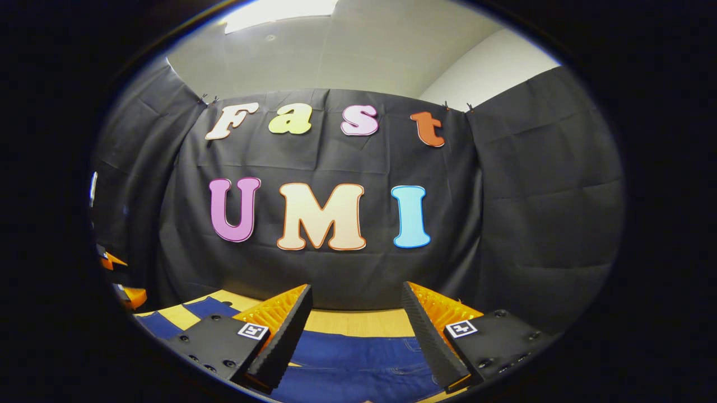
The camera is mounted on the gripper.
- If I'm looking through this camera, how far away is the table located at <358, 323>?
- 56.4 centimetres
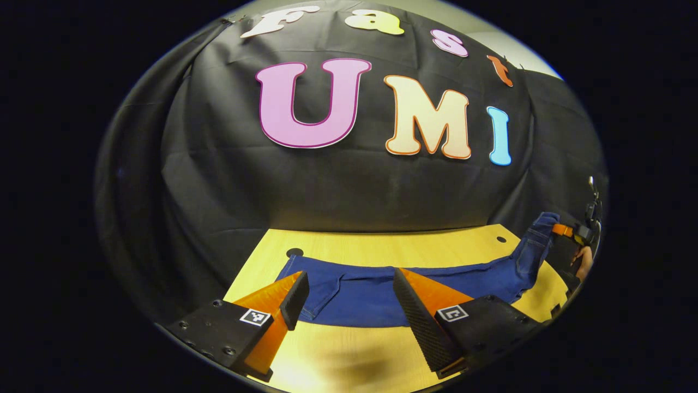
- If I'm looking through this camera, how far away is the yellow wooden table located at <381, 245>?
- 54.4 centimetres
